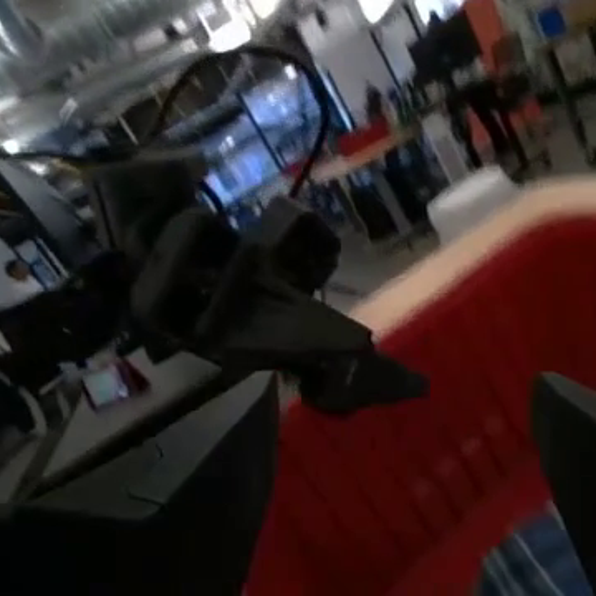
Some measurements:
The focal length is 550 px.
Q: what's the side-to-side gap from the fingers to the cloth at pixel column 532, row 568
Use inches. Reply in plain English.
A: Seen from the wrist camera, the cloth at pixel column 532, row 568 is offset from the fingertips by 2.8 in right.
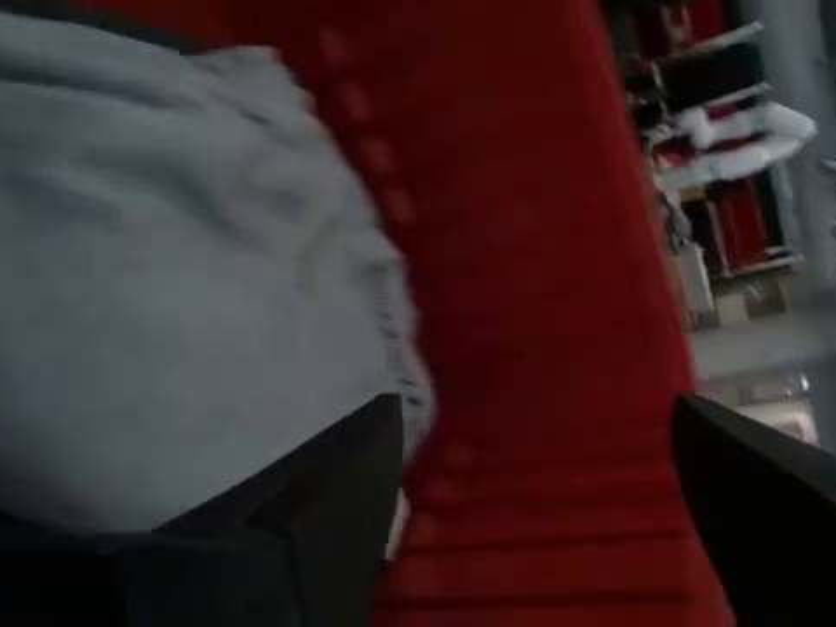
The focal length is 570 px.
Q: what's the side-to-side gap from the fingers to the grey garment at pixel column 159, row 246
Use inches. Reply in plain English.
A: Seen from the wrist camera, the grey garment at pixel column 159, row 246 is offset from the fingertips by 4.0 in left.
